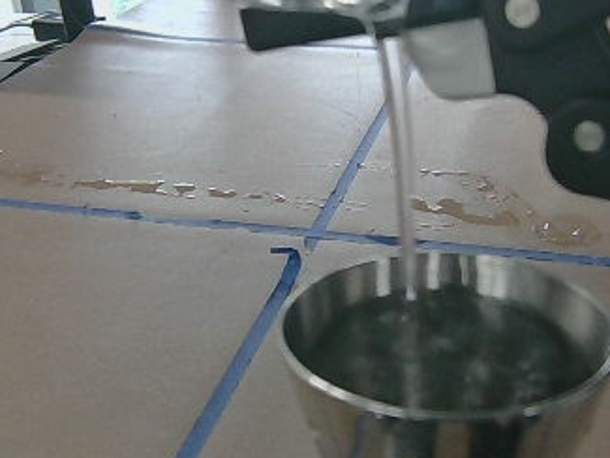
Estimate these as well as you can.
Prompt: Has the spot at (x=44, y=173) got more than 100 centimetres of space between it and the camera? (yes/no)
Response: No

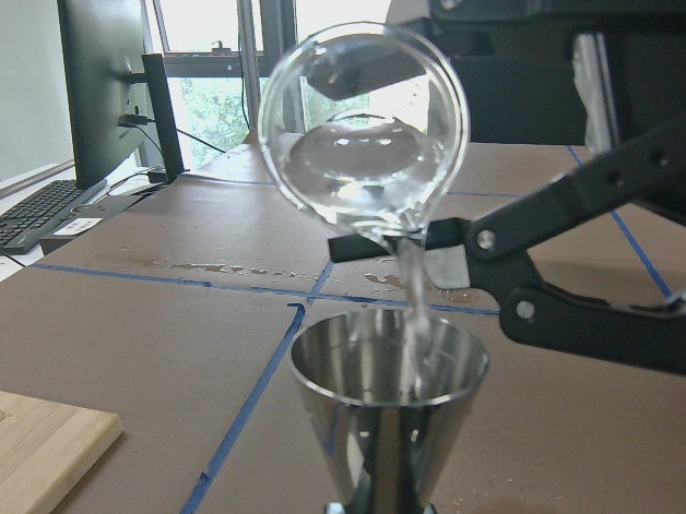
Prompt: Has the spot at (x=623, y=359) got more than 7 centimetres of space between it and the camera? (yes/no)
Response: Yes

